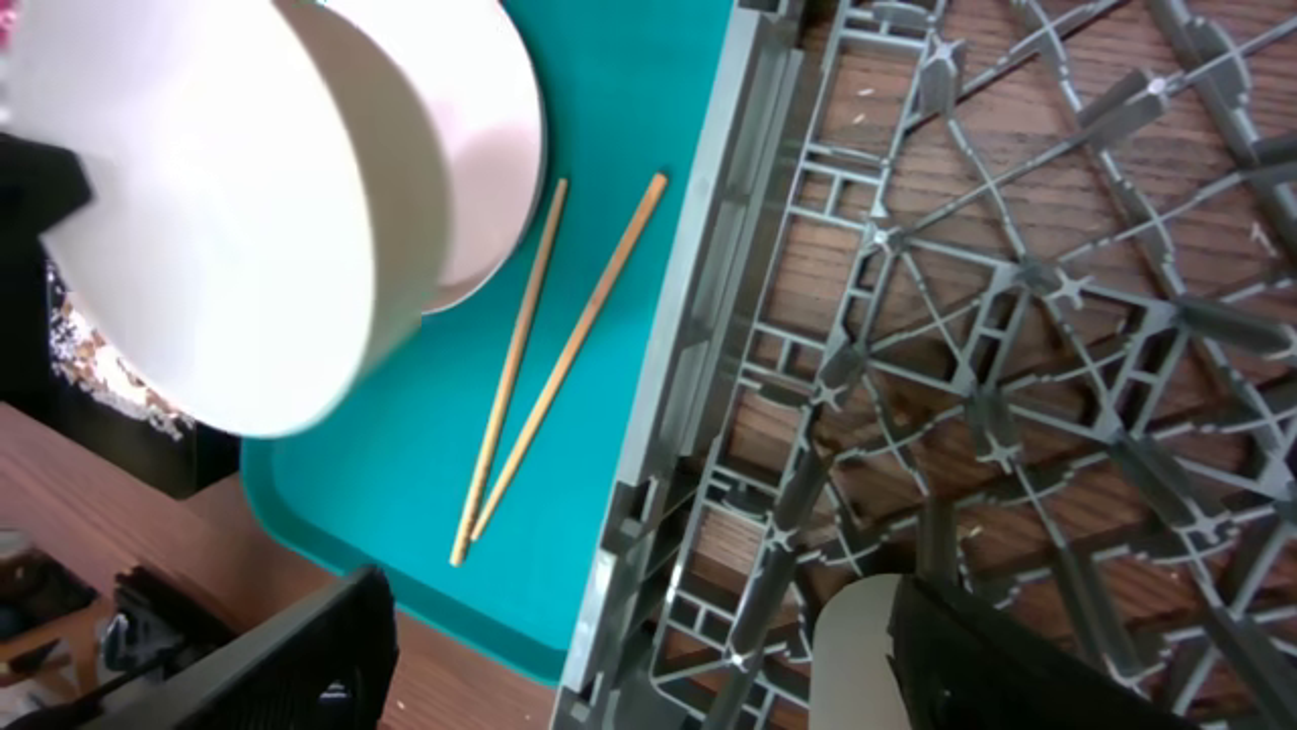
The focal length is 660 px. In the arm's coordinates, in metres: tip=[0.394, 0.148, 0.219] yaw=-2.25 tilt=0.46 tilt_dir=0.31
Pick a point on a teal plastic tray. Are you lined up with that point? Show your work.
Teal plastic tray: at (353, 485)
Where the gripper would land: (830, 366)
Error right in the image ≈ -0.306 m
Error up in the image ≈ -0.111 m
Image right, in the arm's axes = (cos(yaw), sin(yaw)) = (cos(-2.25), sin(-2.25)) = (-0.628, -0.778)
Image up, in the arm's axes = (-sin(yaw), cos(yaw)) = (0.778, -0.628)
Move = error right × image right + error up × image up = -0.306 × (-0.628, -0.778) + (-0.111) × (0.778, -0.628) = (0.106, 0.308) m
Target = tip + move = (0.394, 0.148) + (0.106, 0.308) = (0.500, 0.456) m
Length of the move = √(0.106² + 0.308²) = 0.326 m
Lined up (within 0.02 m)? 0.326 ≥ 0.02, so no
